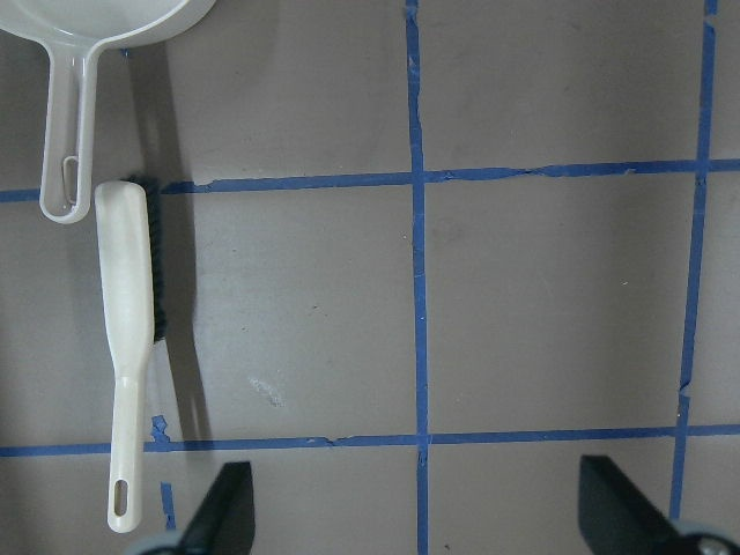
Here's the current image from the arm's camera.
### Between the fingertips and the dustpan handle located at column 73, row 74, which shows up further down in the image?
the fingertips

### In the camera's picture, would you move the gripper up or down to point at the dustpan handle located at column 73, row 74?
up

